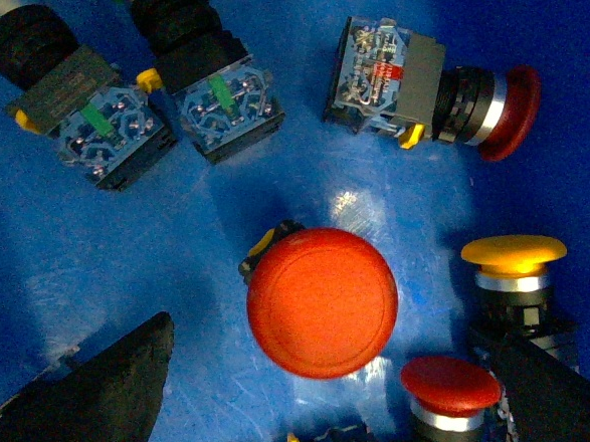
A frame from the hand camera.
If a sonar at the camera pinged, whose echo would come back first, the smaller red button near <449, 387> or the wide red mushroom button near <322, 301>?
The wide red mushroom button

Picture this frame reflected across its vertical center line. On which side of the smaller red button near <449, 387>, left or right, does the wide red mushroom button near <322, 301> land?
Right

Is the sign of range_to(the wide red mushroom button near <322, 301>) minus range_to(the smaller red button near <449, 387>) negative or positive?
Negative

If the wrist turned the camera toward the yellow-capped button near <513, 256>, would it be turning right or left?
Right

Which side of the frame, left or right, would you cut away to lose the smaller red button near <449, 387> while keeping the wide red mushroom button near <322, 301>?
Right

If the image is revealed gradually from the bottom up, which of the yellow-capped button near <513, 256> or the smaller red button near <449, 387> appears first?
The smaller red button

